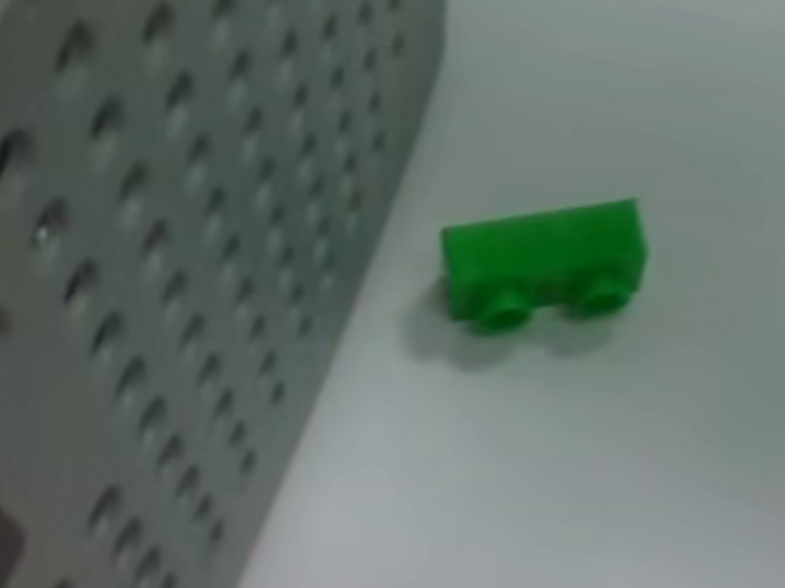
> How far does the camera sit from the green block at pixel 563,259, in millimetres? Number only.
240
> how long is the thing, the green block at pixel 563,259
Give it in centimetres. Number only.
3.1
